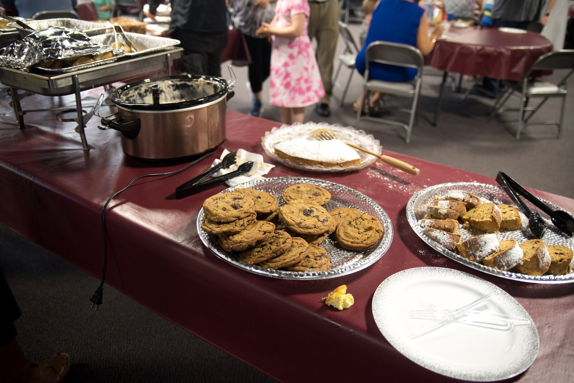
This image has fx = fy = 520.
Give me the range from the camera to the black power cord at <101, 287>. Answer in a sentence.
Answer:
It's 46.6 inches away.
I need to know: is the spot at <226, 223> nearer the camera than the slow cooker black lid at <169, 105> is?
Answer:
yes
If I'm looking through this camera, how far away is the silver serving platter at <334, 251>? Tell me briefly.
Answer:
Looks like 41.7 inches.
